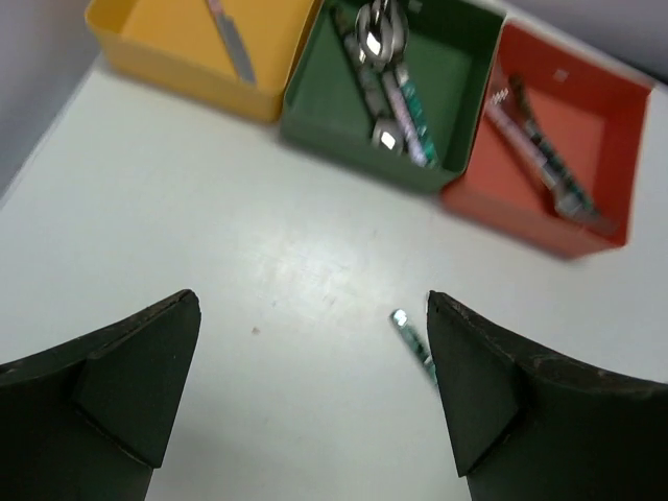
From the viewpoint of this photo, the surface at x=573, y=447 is 6 centimetres away.
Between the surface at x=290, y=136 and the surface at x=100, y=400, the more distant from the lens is the surface at x=290, y=136.
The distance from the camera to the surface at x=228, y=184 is 40 centimetres.
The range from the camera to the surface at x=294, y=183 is 41 centimetres.
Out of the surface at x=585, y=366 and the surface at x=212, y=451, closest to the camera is the surface at x=585, y=366.
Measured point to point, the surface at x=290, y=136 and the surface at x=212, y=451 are 30 centimetres apart.
